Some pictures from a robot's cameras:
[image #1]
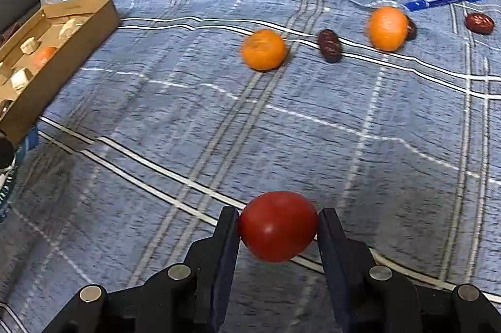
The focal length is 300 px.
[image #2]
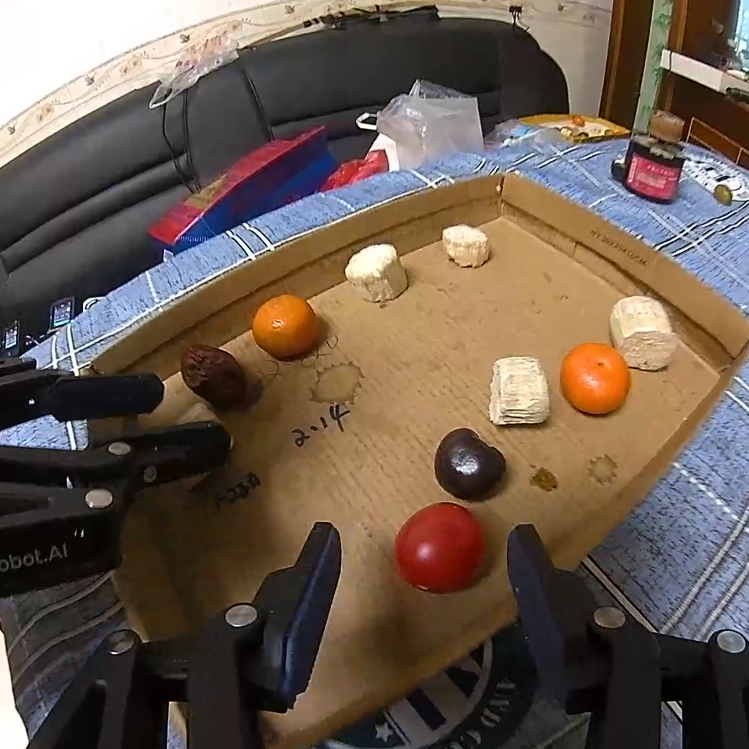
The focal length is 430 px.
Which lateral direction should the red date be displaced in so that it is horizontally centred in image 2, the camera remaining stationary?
right
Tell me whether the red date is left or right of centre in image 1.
right
